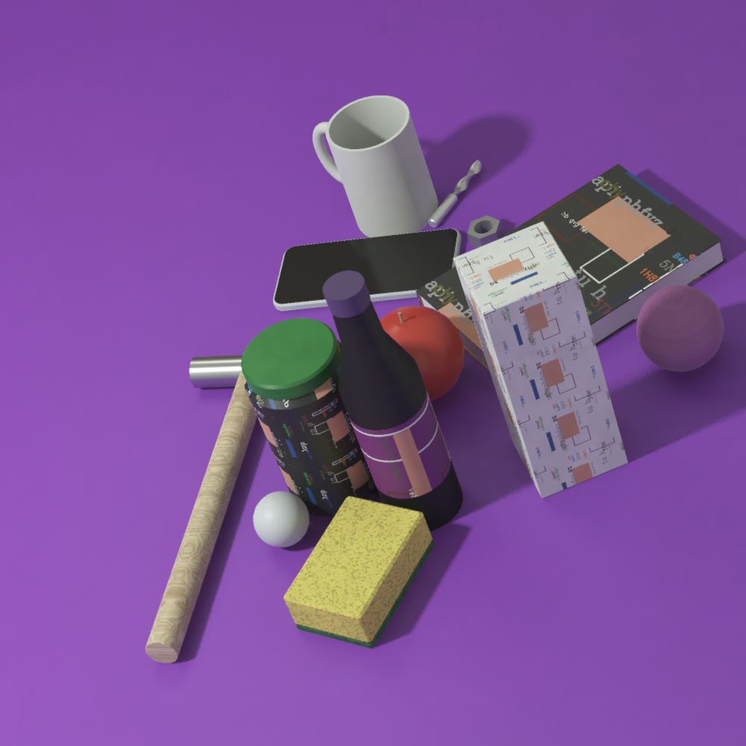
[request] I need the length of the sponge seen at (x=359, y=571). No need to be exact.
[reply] 0.1m
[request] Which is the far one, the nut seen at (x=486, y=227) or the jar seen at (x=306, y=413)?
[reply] the nut
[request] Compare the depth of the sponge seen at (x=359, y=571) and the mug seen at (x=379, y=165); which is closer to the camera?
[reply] the sponge
